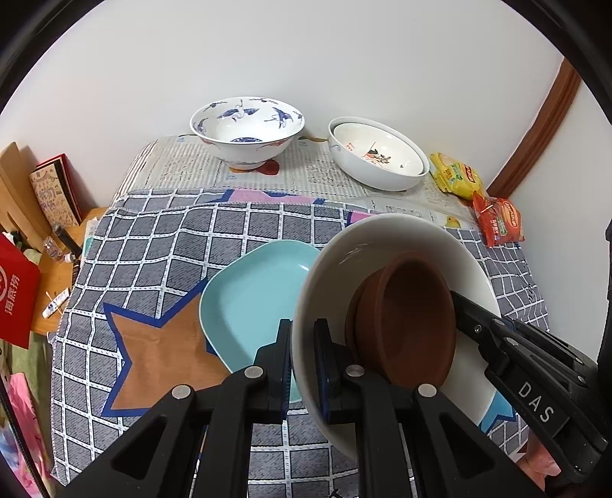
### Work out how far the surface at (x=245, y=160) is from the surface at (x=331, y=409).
Approximately 32.6 centimeters

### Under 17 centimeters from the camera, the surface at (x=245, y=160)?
No

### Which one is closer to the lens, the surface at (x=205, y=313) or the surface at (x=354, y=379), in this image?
The surface at (x=354, y=379)

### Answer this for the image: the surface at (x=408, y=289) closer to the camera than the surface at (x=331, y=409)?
No

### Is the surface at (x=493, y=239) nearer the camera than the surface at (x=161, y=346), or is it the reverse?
The surface at (x=161, y=346)

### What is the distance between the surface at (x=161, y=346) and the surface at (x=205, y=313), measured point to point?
Approximately 5.9 centimeters

